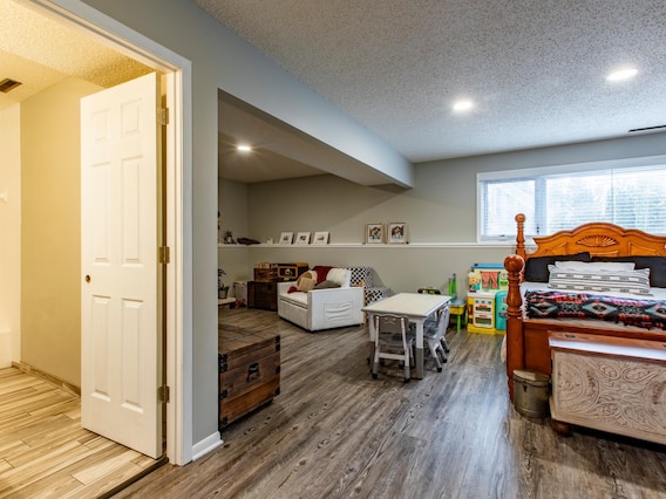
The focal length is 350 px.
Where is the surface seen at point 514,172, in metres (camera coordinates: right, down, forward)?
(2.59, -1.10, 5.07)

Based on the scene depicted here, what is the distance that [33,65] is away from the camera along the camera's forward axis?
2483mm

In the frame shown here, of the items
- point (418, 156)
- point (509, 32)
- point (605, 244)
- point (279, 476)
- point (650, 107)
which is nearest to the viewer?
point (279, 476)

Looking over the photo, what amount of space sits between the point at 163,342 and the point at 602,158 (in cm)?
541

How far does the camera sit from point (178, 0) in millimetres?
1839

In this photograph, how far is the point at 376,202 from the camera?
20.1ft

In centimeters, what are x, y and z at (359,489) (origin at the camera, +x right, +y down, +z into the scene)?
(13, 117, 172)

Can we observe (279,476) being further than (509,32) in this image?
No

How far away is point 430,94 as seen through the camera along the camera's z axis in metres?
3.12

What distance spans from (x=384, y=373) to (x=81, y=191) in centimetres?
281

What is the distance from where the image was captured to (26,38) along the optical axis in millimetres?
1864

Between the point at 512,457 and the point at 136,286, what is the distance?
7.59 feet

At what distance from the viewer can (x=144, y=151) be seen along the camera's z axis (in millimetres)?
1921

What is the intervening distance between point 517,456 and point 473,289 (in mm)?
3259

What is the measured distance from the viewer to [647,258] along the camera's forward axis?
4055mm

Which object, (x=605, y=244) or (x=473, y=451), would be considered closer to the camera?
(x=473, y=451)

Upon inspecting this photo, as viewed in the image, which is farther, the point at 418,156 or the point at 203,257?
the point at 418,156

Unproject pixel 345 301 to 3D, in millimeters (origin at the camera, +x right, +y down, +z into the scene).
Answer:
(177, 763, 5163)

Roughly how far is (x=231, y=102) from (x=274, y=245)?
5.09 meters

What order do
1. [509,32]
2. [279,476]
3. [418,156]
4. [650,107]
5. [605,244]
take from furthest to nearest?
[418,156] > [605,244] > [650,107] > [509,32] > [279,476]

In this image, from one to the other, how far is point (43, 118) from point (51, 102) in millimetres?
155

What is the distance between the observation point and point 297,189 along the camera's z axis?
23.2ft

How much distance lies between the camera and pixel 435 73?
273 centimetres
